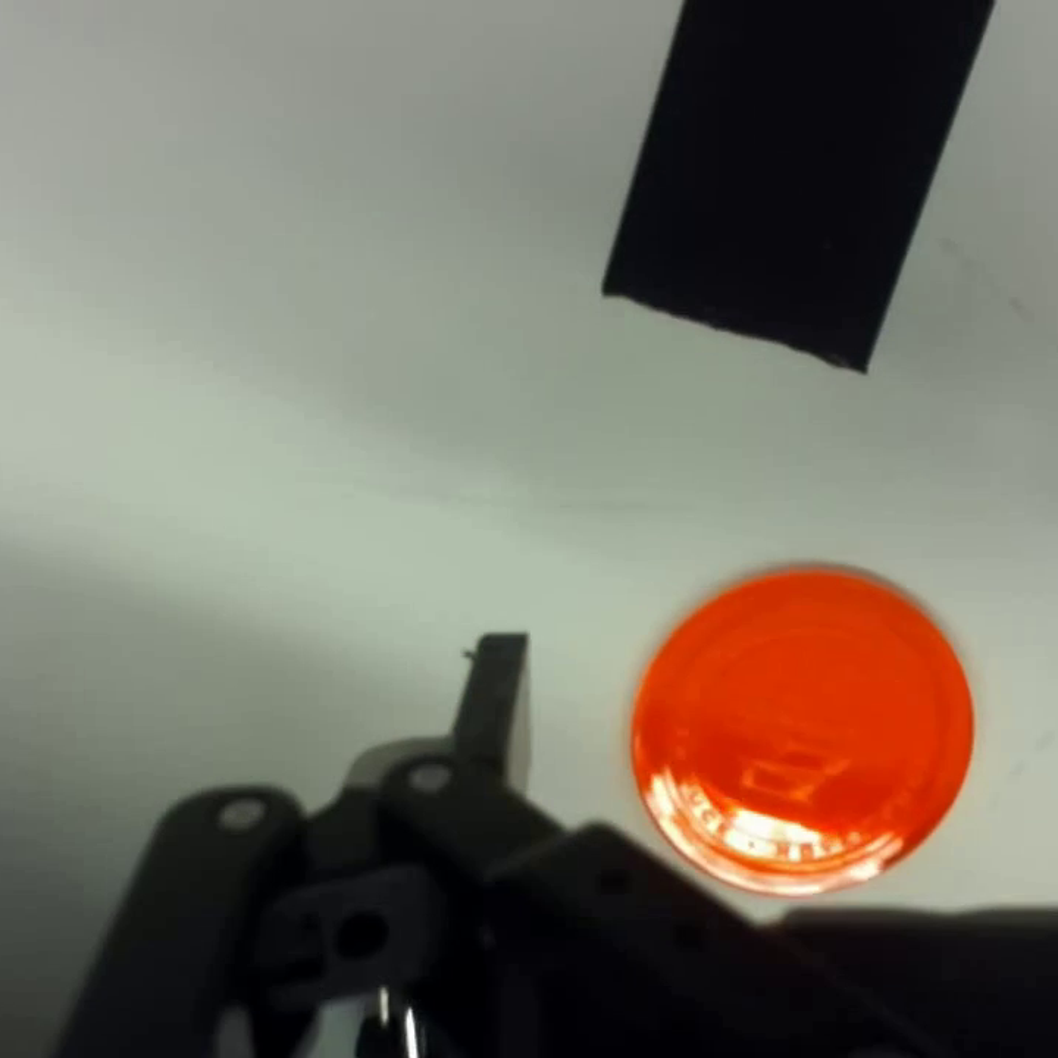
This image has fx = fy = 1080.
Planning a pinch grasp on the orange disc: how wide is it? 6.6 centimeters.
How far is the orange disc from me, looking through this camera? 20.8 centimeters.
